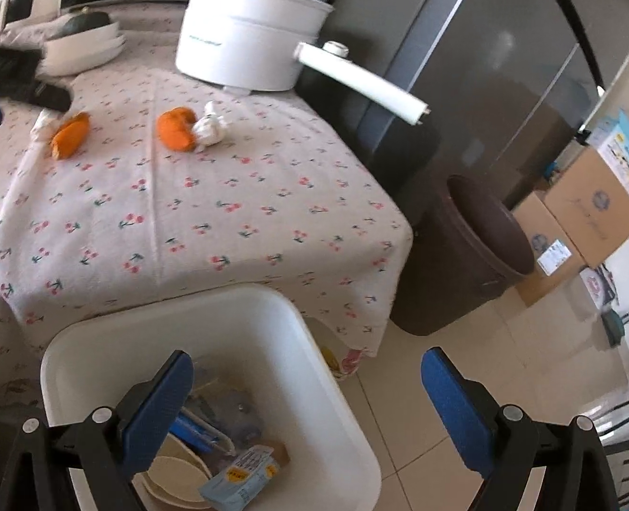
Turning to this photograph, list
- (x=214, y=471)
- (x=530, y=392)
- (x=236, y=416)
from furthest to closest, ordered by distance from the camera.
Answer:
(x=530, y=392) → (x=236, y=416) → (x=214, y=471)

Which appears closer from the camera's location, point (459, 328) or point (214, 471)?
point (214, 471)

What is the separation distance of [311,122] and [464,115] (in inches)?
12.91

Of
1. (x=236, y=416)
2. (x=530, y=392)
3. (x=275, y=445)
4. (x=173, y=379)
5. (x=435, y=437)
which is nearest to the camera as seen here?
(x=173, y=379)

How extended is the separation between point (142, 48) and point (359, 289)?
621 mm

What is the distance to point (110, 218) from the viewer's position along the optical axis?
0.169m

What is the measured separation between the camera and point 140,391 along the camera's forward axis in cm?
7.2

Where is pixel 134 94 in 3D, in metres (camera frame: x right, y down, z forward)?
(-0.237, -0.221, 0.294)

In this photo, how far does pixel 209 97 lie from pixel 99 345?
0.335 meters

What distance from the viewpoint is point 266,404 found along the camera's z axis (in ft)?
1.094

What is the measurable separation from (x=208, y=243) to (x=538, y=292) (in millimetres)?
1128

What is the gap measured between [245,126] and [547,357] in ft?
3.838

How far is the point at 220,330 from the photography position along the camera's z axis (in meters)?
0.267

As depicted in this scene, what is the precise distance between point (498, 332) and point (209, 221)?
0.864 m

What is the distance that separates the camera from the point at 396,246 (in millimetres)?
278

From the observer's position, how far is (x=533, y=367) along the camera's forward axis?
0.714 metres

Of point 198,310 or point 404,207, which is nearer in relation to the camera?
point 198,310

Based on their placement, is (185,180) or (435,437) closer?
(185,180)

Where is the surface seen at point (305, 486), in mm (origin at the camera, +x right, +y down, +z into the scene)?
(-8, 253, 248)

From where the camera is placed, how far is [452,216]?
0.421 meters

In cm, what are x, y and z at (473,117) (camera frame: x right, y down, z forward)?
(32.7, -28.9, 49.1)

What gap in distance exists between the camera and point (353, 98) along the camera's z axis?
1.679 feet

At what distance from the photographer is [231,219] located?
21.1 centimetres
